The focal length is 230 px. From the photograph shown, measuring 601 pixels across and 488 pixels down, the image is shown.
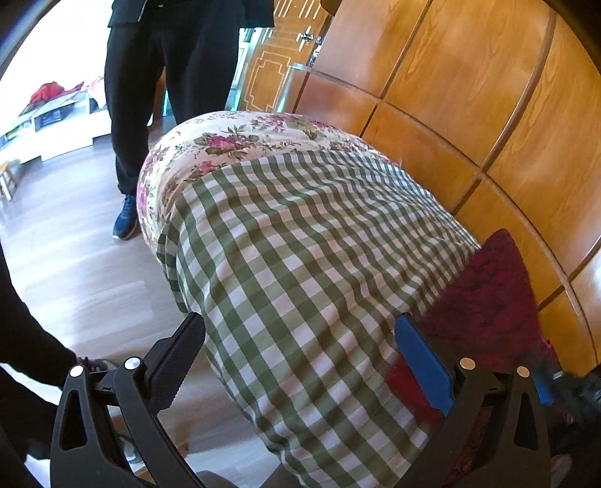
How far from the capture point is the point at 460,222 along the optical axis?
0.54 metres

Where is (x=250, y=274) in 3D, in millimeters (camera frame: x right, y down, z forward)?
(-49, 21, 220)

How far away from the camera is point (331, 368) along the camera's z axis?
0.17 metres

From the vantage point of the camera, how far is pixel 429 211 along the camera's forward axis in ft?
1.40

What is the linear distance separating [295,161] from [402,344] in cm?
33.7

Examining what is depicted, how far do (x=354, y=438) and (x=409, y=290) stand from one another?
173mm

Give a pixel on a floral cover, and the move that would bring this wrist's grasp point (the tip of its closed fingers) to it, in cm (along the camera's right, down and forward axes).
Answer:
[225, 139], offset (-13.3, -23.3, 22.5)

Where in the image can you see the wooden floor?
(75, 240)

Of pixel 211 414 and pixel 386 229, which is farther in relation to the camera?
pixel 211 414

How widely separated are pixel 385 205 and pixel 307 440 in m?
0.35

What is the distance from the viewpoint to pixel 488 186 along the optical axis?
43.9cm

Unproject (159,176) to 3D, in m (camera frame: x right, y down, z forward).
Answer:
(-0.250, -0.134, 0.334)

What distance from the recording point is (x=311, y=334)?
0.19 meters

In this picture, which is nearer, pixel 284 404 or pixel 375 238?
pixel 284 404

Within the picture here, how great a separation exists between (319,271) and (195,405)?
754mm

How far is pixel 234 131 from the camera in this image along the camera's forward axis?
37.6 cm

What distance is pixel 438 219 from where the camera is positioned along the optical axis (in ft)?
1.40

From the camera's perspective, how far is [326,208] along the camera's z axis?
0.30m

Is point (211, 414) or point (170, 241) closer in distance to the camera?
point (170, 241)

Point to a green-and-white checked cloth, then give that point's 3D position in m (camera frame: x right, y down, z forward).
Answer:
(300, 270), at (-0.001, 0.017, 0.221)
